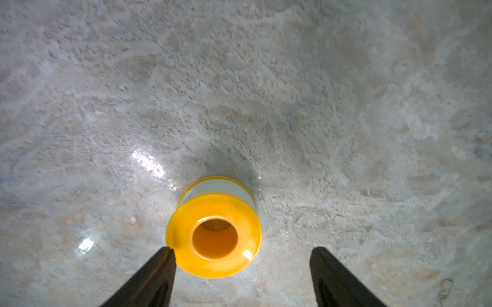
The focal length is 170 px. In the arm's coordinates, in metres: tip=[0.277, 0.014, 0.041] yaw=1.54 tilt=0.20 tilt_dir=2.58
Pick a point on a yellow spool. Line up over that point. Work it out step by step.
Yellow spool: pixel (221, 207)
Going straight down, the gripper lands at: (241, 241)
Gap right in the image ≈ -0.012 m
Gap up in the image ≈ 0.022 m
Image right, in the arm's axes = (cos(yaw), sin(yaw)) = (cos(1.54), sin(1.54)) = (0.031, 1.000)
Image up, in the arm's axes = (-sin(yaw), cos(yaw)) = (-1.000, 0.031)
Move = gap right × image right + gap up × image up = -0.012 × (0.031, 1.000) + 0.022 × (-1.000, 0.031) = (-0.022, -0.011) m
New position = tip + move = (0.277, 0.014) + (-0.022, -0.011) = (0.255, 0.003) m
Distance to move = √((-0.022)² + (-0.011)²) = 0.025 m
Lined up before the move (within 0.02 m)? 0.025 ≥ 0.02, so no
